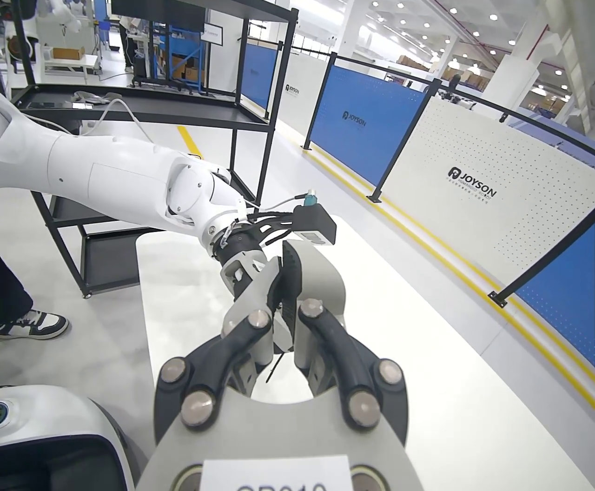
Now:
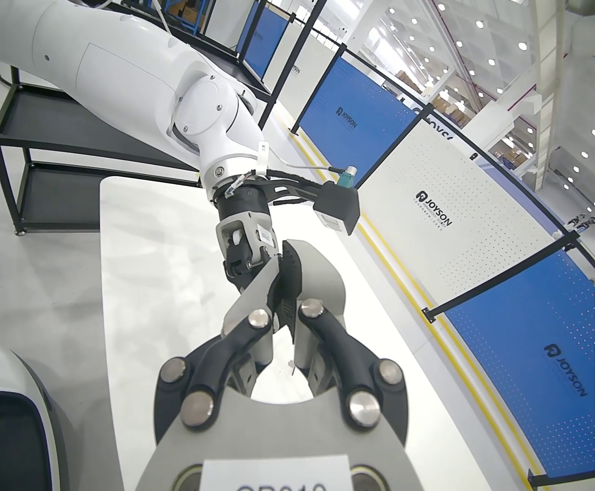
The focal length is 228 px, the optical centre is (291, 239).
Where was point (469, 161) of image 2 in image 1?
[498, 124]
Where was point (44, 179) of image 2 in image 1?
[99, 247]
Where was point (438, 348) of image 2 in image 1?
[518, 335]
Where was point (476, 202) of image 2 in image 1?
[518, 164]
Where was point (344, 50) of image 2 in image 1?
[335, 58]
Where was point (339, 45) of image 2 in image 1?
[330, 55]
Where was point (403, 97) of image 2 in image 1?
[410, 82]
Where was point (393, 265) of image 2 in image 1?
[443, 253]
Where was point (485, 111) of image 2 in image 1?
[502, 67]
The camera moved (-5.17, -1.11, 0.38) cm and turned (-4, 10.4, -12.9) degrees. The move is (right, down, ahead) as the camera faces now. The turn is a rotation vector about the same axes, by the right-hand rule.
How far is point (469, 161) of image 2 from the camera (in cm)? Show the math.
Match in image 1: (498, 124)
Lens distortion: too large to triangulate
Estimated depth ≈ 142.6 cm
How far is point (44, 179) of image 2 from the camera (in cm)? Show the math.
Match in image 1: (99, 247)
Lens distortion: too large to triangulate
Estimated depth ≈ 78.2 cm
